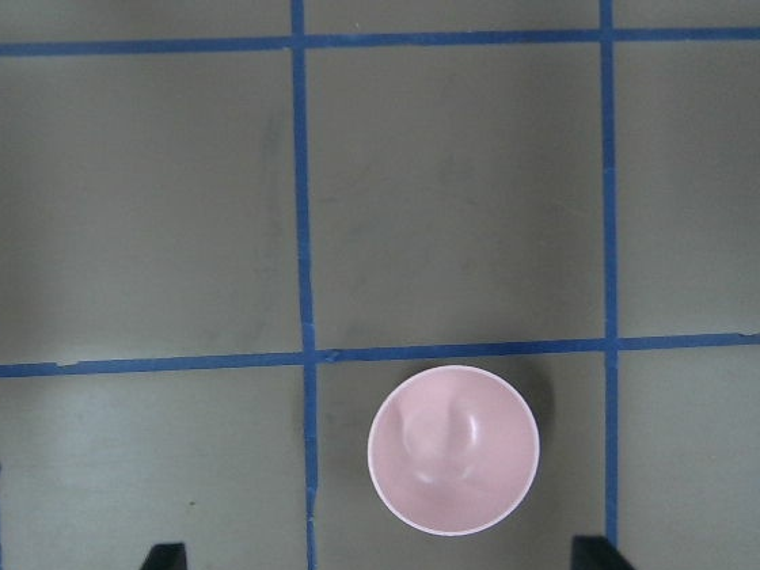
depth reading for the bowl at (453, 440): 49.2 cm
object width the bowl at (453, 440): 12.4 cm
